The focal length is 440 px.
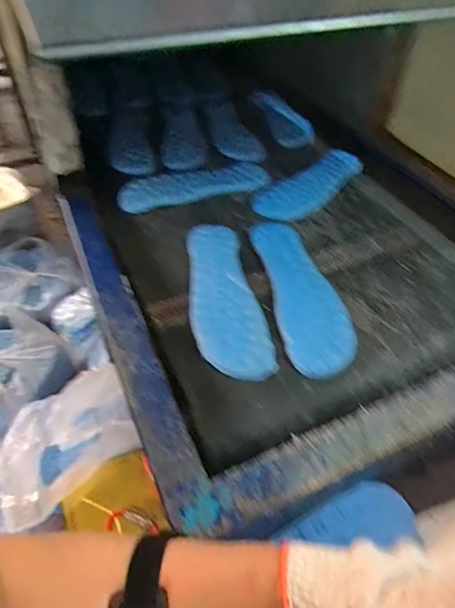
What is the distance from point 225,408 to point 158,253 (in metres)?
0.23

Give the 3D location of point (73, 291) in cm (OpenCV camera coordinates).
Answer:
(-42.9, -3.4, 121.6)

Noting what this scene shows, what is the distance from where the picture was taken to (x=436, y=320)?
1.725 ft

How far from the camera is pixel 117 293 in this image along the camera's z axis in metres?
0.54

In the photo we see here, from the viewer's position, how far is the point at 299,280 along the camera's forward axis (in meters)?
0.56

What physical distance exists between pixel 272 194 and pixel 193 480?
462 mm

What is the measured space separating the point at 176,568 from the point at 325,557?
0.303ft

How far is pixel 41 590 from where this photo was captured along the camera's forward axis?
0.901 feet

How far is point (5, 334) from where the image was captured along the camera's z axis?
1102 millimetres

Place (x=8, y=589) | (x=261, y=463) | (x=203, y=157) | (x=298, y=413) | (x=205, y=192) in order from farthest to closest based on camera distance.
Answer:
(x=203, y=157), (x=205, y=192), (x=298, y=413), (x=261, y=463), (x=8, y=589)

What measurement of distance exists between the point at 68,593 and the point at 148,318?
29.2cm

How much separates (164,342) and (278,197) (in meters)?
0.32

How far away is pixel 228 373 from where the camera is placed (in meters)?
0.46

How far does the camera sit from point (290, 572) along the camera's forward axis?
260 millimetres

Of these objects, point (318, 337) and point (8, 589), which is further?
point (318, 337)

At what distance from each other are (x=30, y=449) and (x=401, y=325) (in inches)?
26.08

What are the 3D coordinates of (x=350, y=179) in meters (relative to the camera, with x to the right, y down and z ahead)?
(0.204, -0.207, 0.727)

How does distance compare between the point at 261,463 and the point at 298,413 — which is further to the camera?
the point at 298,413

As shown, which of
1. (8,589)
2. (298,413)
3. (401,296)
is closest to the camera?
(8,589)

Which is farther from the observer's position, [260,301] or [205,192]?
[205,192]

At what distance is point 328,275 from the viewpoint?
0.58 meters

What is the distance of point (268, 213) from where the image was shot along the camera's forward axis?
0.65 meters

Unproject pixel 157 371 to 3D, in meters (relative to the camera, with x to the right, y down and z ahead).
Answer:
(-0.075, 0.071, 0.467)
